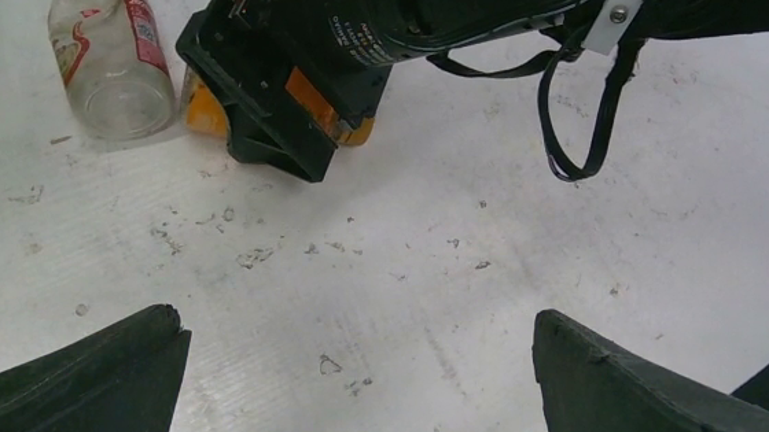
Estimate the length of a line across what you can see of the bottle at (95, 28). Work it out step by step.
Physical span ≈ 6.0 cm
Edge pixels: (51, 41), (151, 13)
Span in the image = √((151 − 51)² + (41 − 13)²) = 104 px
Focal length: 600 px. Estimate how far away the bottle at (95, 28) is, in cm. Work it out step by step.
Depth = focal length × physical span ÷ span in the image = 600 × 6.0 ÷ 104 = 34.6 cm
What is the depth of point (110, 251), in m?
0.345
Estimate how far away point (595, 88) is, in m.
0.467
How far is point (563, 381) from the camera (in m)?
0.123
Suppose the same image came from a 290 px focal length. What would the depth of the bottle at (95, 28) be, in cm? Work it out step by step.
Depth = focal length × physical span ÷ span in the image = 290 × 6.0 ÷ 104 = 16.7 cm
